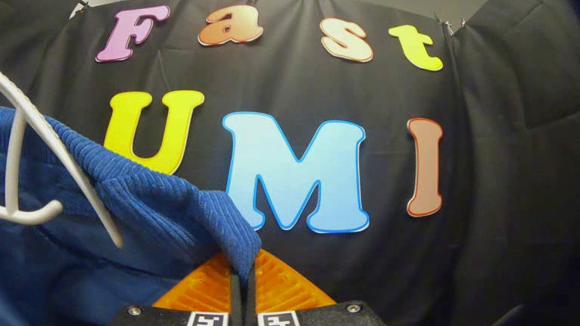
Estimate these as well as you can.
Next: depth of pixel (114, 68) minus depth of pixel (201, 267). Give it in cm. 46
Estimate depth: pixel (402, 130). Give it in cm. 60
Find the distance between pixel (160, 73) and the camera. Give it in cm. 60
Of pixel (235, 20) and pixel (326, 246), which one is farther from the camera? pixel (235, 20)
